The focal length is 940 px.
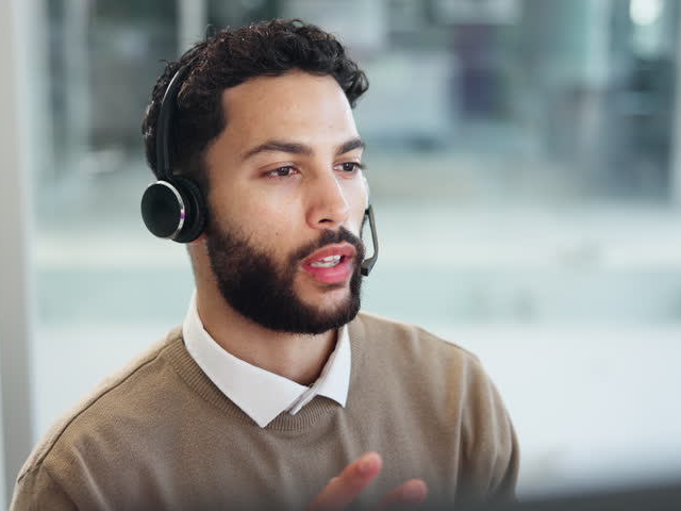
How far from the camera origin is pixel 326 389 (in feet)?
3.62

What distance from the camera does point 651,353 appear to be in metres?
3.43

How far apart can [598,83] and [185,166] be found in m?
2.69

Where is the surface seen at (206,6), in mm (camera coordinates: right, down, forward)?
(-462, -859, 3220)

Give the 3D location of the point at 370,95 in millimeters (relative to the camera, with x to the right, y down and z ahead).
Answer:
(106, -564, 3299)

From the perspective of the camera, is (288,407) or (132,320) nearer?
(288,407)

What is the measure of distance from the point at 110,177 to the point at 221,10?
0.70 meters

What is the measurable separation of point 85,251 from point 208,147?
7.15 ft

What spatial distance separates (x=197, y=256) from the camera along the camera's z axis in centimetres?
114

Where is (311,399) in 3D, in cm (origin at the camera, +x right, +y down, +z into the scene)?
(-3, 17, 110)

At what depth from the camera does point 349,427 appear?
1.12 m

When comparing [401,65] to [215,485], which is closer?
[215,485]

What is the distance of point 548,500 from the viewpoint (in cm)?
40

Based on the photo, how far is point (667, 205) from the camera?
364 cm

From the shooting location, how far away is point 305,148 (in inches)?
41.4

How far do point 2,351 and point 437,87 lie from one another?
1.96 m

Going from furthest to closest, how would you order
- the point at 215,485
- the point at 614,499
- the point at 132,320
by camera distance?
the point at 132,320 > the point at 215,485 > the point at 614,499

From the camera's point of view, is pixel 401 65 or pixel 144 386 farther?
pixel 401 65

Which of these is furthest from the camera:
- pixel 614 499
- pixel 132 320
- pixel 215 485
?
pixel 132 320

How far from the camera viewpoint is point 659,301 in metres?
3.57

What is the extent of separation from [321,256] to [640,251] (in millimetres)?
2777

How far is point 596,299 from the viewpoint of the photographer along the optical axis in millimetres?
3533

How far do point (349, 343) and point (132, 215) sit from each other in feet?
7.01
